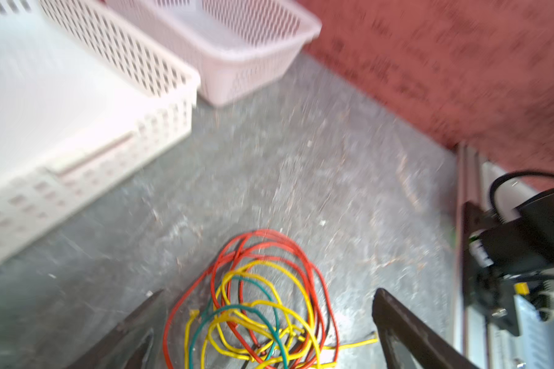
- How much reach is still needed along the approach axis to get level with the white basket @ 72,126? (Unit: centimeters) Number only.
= 19.0
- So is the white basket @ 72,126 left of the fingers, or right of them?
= left
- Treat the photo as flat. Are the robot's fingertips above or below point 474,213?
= below
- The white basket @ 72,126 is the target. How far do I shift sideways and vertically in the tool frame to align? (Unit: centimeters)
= left: 23.9, up: 3.3
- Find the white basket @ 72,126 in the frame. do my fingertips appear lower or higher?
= lower
